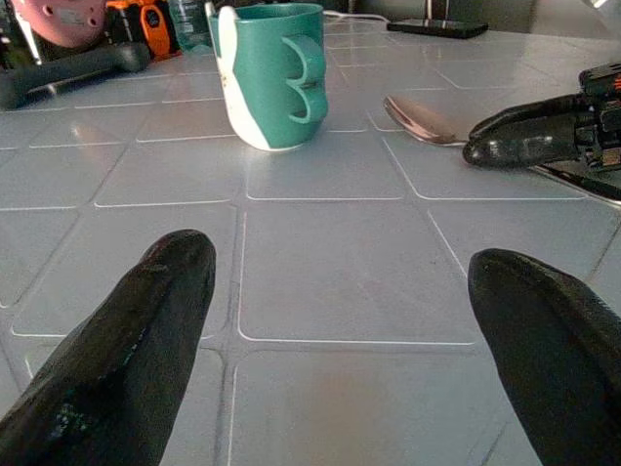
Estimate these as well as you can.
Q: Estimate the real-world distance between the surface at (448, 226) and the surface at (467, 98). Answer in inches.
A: It's about 8.8 in.
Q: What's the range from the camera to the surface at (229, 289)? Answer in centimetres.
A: 18.6 cm, roughly.
